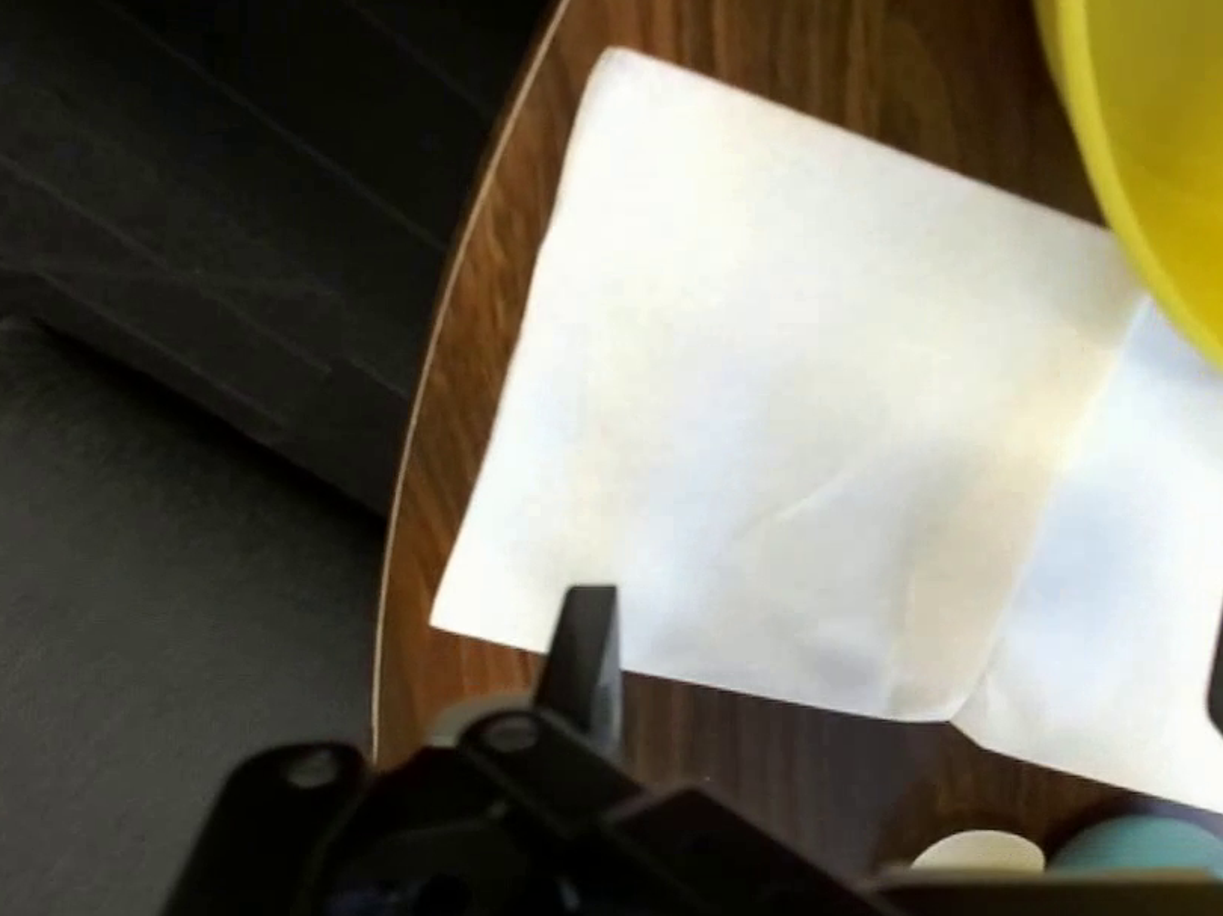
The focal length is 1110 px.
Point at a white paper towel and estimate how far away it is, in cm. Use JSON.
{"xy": [822, 347], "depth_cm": 22.8}
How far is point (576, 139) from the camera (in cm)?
20.2
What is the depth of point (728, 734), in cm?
26.3
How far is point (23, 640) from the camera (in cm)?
87.1
